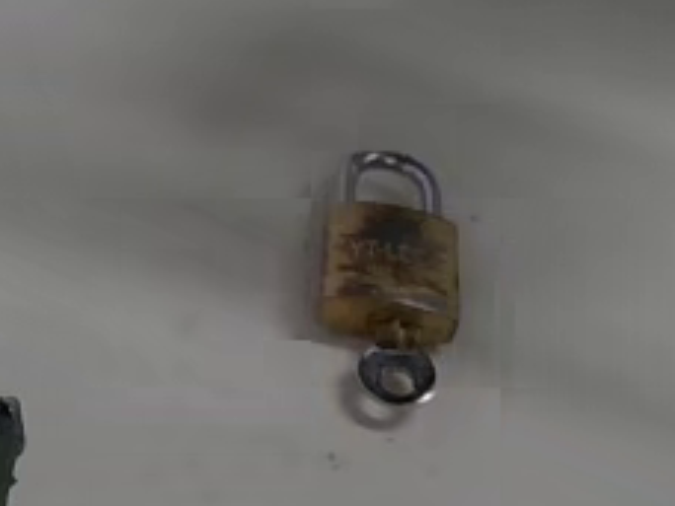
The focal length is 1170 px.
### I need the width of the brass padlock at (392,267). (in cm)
about 2.2 centimeters

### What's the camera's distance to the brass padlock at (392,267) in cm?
about 18.8 centimeters

